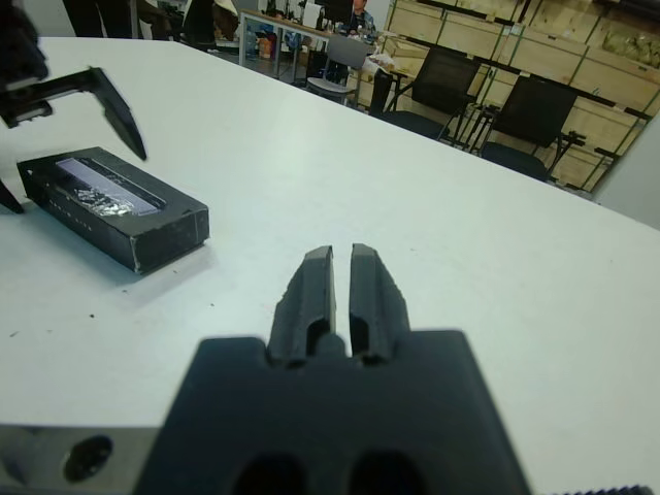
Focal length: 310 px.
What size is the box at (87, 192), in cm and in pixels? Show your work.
Actual span ≈ 12.4 cm
Edges: (29, 161), (190, 249)
Span in the image = √((190 − 29)² + (249 − 161)²) = 183 px
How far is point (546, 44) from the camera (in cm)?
202.3
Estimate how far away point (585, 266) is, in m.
0.33
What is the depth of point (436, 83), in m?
2.28
